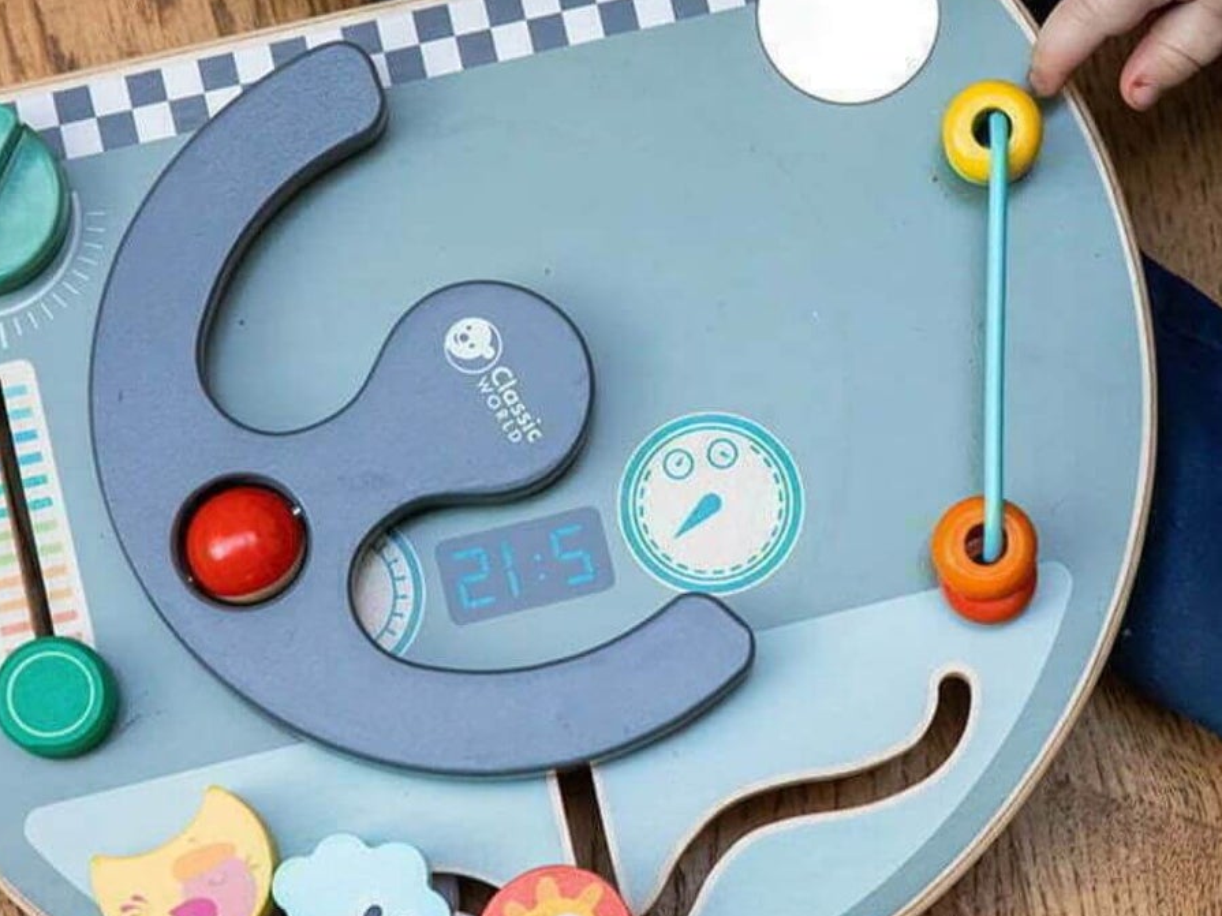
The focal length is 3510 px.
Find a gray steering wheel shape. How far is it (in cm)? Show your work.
Location: (363, 464)
Opposite edges: (163, 174), (565, 766)
Size in the image = √((565 - 163)² + (766 - 174)²) = 716 px
Actual size ≈ 18.3 cm
Distance from the camera = focal length × actual size / size in the image = 3510 × 18.3 / 716 = 89.7 cm
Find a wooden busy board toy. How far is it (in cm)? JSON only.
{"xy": [494, 479], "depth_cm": 90.3}
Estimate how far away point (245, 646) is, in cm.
89.3
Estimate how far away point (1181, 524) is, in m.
0.945
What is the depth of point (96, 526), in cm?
90.9
